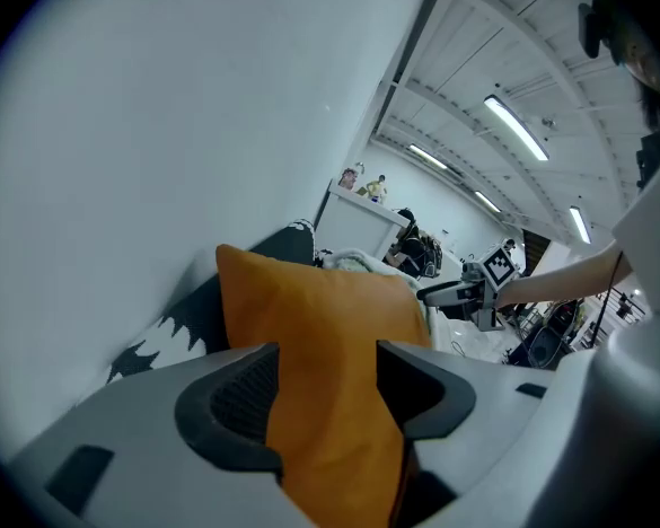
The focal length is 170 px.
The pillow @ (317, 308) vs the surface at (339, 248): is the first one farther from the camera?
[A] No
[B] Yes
[A]
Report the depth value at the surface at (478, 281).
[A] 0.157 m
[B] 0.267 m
[B]
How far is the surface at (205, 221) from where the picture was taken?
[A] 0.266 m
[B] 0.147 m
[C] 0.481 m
[B]
